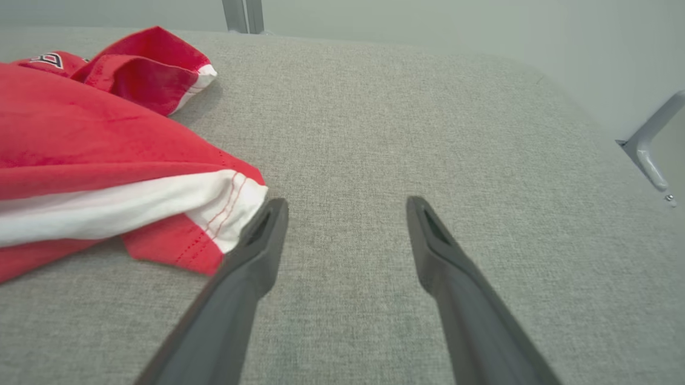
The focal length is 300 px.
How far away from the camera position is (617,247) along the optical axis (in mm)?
195

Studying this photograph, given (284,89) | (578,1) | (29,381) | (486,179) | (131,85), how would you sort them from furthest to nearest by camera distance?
1. (578,1)
2. (284,89)
3. (486,179)
4. (131,85)
5. (29,381)

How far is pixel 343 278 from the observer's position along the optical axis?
15.8 centimetres

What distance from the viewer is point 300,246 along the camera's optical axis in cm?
16.5

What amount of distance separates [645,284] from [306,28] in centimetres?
62.9

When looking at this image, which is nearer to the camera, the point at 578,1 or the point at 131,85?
the point at 131,85

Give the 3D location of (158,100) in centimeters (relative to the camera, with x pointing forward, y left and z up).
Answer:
(19.2, 12.2, 6.1)

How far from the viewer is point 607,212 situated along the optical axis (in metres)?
0.212

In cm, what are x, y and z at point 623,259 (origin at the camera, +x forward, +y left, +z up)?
(19.0, -18.0, -4.3)

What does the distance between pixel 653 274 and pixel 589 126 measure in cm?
16.2

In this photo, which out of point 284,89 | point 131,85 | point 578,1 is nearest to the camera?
point 131,85

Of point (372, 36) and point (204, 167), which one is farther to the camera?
point (372, 36)

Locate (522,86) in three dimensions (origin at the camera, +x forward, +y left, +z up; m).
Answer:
(0.315, -0.192, 0.112)

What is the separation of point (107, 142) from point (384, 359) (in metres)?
0.168

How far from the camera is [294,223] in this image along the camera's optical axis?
0.566 feet

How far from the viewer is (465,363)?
0.064m

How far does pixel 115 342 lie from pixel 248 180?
9.2 centimetres

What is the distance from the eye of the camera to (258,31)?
0.602 metres

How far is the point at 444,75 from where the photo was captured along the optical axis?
1.003 ft

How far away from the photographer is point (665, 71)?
2.007 ft

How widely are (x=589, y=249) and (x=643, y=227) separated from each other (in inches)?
2.50

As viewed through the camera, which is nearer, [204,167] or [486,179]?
[204,167]

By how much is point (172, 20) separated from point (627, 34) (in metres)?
0.904
